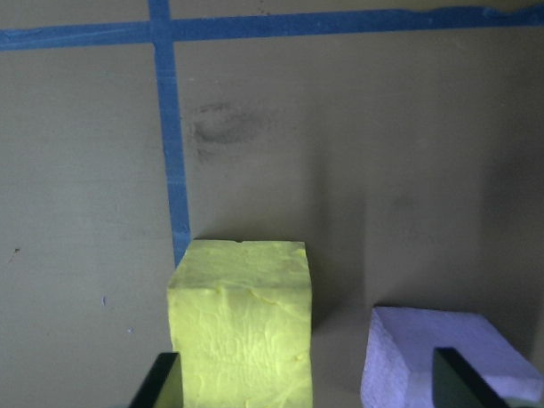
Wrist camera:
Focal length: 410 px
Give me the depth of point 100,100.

Around 0.21 meters

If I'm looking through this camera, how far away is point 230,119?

Around 0.21 meters

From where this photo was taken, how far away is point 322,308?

Around 0.23 meters

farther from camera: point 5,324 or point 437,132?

Point 5,324

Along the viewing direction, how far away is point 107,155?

Around 0.21 meters

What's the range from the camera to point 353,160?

Around 0.21 meters

